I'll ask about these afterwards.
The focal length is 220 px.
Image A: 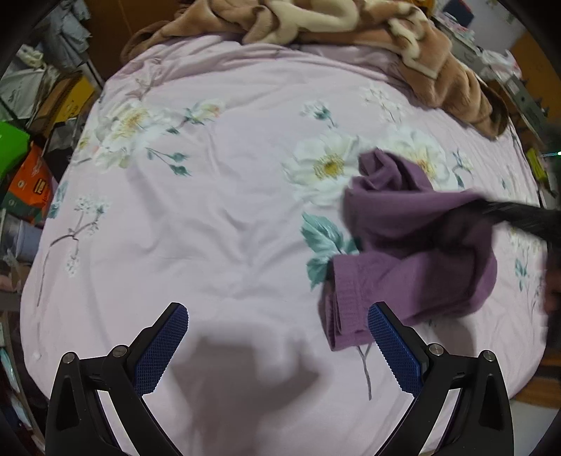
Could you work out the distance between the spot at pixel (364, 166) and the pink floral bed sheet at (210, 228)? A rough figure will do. I'd say 260 millimeters.
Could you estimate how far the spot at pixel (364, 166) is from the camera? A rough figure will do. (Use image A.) About 324 millimeters from the camera.
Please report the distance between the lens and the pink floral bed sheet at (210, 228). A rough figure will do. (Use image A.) 286 millimeters from the camera.
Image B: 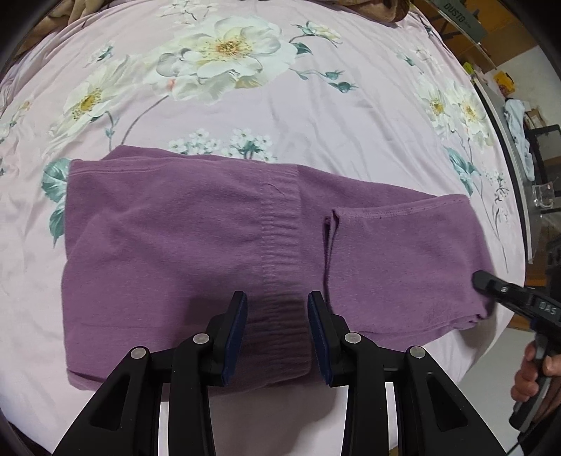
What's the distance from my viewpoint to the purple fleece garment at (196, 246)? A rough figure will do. It's roughly 142 millimeters from the lens.
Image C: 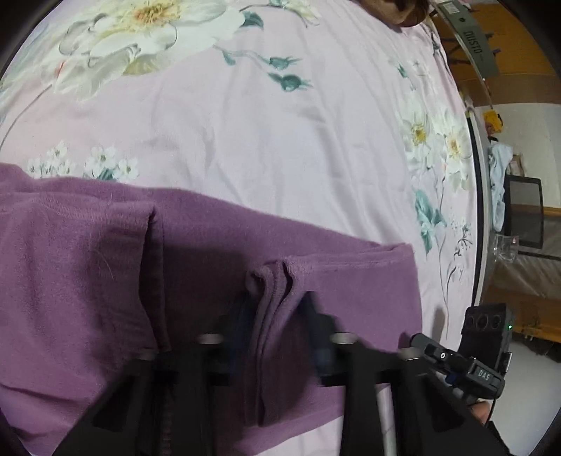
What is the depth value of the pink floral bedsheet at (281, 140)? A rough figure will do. I'd say 154 millimeters.
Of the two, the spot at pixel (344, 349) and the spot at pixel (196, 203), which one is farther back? The spot at pixel (196, 203) is further.
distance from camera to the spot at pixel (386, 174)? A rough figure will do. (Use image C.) I'd estimate 214 millimeters.
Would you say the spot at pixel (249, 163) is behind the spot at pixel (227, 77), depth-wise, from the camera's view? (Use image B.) No.
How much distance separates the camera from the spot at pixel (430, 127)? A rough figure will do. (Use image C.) The depth is 287 millimeters.
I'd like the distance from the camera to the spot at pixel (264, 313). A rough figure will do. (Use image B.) Close to 140 millimeters.
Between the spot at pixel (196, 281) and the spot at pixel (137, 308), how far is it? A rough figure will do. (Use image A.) They're about 97 millimeters apart.
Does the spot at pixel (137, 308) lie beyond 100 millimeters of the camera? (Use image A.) Yes.
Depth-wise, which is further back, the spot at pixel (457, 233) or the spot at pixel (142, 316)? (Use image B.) The spot at pixel (457, 233) is further away.
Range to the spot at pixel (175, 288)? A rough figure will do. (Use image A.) Its depth is about 263 millimeters.
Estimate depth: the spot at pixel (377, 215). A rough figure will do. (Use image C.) That's 206 millimeters.
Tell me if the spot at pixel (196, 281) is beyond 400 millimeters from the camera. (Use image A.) No.
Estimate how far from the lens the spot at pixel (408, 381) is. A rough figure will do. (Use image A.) That's 60 millimeters.
